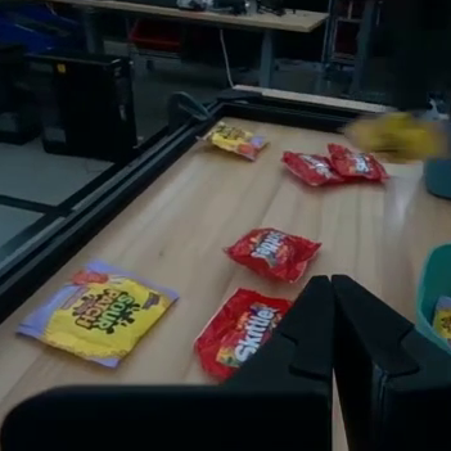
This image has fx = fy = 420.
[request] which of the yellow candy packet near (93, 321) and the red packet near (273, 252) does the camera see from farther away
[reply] The red packet
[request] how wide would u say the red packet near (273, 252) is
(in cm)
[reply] About 5.8 centimeters
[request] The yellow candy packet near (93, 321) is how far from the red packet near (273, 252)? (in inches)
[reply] About 5.3 inches
